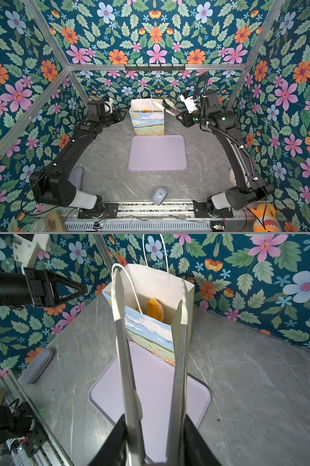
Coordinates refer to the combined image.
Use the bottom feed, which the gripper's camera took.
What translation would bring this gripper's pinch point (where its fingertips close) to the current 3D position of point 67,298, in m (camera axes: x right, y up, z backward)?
(-0.190, 0.154, -0.186)

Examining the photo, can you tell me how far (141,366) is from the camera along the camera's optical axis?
0.516 metres

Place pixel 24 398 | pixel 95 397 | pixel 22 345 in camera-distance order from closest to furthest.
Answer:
1. pixel 95 397
2. pixel 24 398
3. pixel 22 345

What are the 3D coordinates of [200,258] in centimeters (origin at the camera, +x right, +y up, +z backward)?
(15.7, 30.0, -45.0)

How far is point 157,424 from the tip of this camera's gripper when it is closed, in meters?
0.375

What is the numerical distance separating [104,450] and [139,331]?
34.7cm

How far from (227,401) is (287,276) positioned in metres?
0.367

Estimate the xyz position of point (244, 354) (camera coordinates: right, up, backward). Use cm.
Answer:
(32.1, -1.5, -47.1)

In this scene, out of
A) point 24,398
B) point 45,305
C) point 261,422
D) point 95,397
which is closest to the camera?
point 45,305

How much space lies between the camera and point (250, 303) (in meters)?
0.458

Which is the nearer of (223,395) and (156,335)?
(156,335)

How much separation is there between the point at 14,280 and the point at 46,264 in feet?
1.505

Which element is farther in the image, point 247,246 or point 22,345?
point 22,345

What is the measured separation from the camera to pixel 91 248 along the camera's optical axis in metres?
0.673

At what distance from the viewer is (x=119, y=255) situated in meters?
0.684

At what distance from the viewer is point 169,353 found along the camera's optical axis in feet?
1.289

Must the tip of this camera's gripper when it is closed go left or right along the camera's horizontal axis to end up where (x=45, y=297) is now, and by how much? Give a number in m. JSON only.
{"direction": "left", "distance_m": 0.215}

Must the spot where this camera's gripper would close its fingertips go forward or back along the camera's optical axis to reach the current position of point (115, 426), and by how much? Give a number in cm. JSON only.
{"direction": "back", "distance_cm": 1.8}

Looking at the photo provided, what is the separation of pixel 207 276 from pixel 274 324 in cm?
28.3

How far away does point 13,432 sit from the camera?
42.0cm

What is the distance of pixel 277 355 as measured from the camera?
450mm

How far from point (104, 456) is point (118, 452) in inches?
0.41

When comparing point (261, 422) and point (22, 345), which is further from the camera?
point (22, 345)

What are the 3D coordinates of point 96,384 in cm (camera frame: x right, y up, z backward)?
(-22.9, -12.8, -51.7)

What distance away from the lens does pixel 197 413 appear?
0.419 m

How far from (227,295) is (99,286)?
0.723 metres

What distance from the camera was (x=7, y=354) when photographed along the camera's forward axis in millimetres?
605
